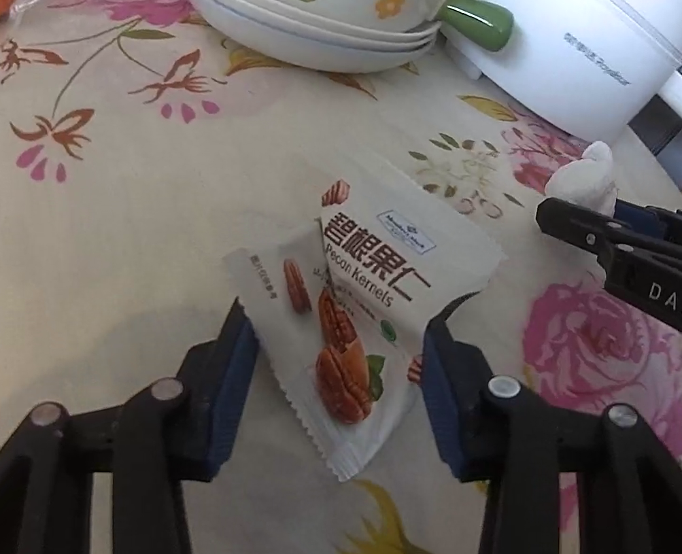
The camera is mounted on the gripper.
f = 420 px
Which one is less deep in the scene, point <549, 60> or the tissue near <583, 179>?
the tissue near <583, 179>

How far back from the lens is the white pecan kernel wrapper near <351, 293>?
12.6 centimetres

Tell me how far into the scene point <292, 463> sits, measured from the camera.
11.7 centimetres

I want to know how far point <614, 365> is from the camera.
18.3 centimetres

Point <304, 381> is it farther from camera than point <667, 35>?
nope

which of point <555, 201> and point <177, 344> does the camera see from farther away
point <555, 201>

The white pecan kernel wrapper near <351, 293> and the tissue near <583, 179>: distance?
14.3 centimetres

